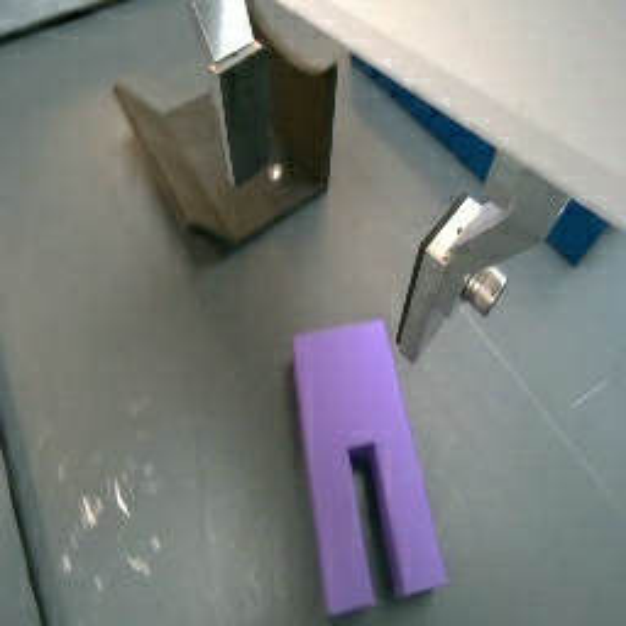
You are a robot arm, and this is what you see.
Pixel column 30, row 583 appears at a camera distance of 16.7 centimeters.
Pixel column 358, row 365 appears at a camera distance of 19.9 centimeters.
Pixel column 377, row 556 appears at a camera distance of 18.1 centimeters.
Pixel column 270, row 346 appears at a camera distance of 22.6 centimeters.
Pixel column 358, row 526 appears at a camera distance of 16.7 centimeters.
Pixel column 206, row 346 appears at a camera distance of 22.4 centimeters.
